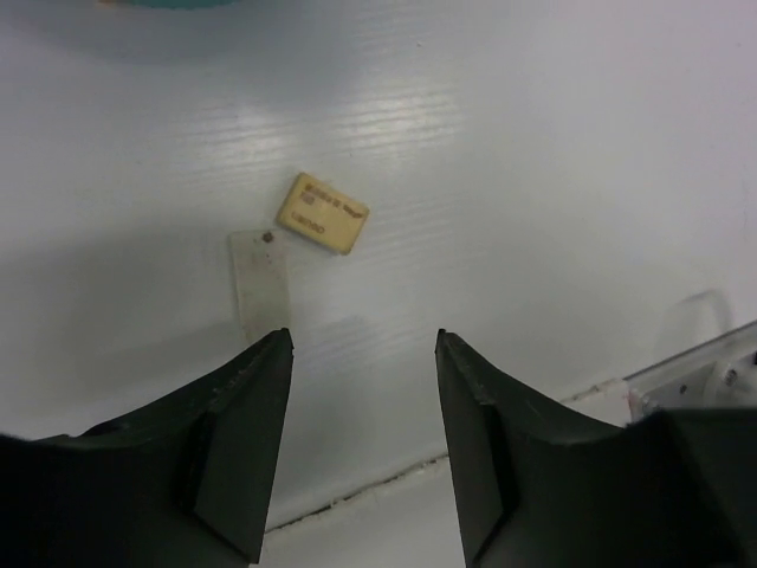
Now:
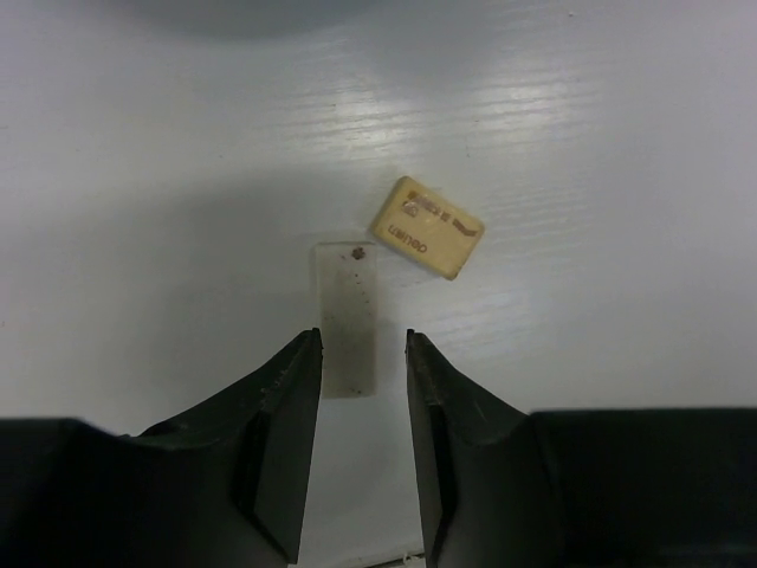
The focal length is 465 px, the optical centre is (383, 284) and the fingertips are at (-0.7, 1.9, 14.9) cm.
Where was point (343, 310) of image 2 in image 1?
[259, 286]
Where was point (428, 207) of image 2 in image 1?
[322, 196]
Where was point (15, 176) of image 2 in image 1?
out of view
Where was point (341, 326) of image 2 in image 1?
[257, 300]
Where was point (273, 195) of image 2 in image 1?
[189, 194]
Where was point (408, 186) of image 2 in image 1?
[304, 180]
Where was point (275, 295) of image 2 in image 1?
[196, 279]
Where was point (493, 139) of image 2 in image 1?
[370, 141]
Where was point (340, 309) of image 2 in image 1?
[256, 286]
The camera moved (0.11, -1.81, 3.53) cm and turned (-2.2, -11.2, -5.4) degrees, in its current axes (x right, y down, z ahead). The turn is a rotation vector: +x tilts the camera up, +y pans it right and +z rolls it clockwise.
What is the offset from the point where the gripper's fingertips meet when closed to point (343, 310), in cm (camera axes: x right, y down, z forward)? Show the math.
Same point in image 1: (259, 286)
Lens distortion: small
With the camera's turn undone = (259, 286) rotated by (2.2, 11.2, 5.4) degrees = (354, 261)
Parallax in y = 261 - 310 = -49 px
Pixels from centre = 261 - 284 = -23 px
Depth = (focal length * move down - pixels from centre * move ahead) / parallax = (465 * (-1.81) - (-23) * 3.53) / (-49) = (-841.65 - (-81.19)) / (-49) = -760.46 / (-49) = 15.5 cm
Right of the camera = (x - centre x) * depth / focal length = (343 - 383) * 15.5 / 465 = -1.3 cm
Down from the camera = (y - centre y) * depth / focal length = (310 - 284) * 15.5 / 465 = 0.9 cm
From the fingertips = (right, down, depth) - fingertips = (-1.3, 0.9, 15.5) - (-0.7, 1.9, 14.9) = (-0.6, -1.0, 0.6) cm
Between the fingers? maybe
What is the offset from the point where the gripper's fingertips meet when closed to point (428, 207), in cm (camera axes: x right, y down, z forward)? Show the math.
Same point in image 1: (322, 196)
Lens distortion: small
With the camera's turn undone = (322, 196) rotated by (2.2, 11.2, 5.4) degrees = (422, 177)
Parallax in y = 177 - 207 = -30 px
Pixels from centre = 177 - 284 = -107 px
Depth = (focal length * move down - pixels from centre * move ahead) / parallax = (465 * (-1.81) - (-107) * 3.53) / (-30) = (-841.65 - (-377.71)) / (-30) = -463.94 / (-30) = 15.5 cm
Right of the camera = (x - centre x) * depth / focal length = (428 - 383) * 15.5 / 465 = 1.5 cm
Down from the camera = (y - centre y) * depth / focal length = (207 - 284) * 15.5 / 465 = -2.6 cm
From the fingertips = (right, down, depth) - fingertips = (1.5, -2.6, 15.5) - (-0.7, 1.9, 14.9) = (2.2, -4.5, 0.6) cm
Between the fingers? no
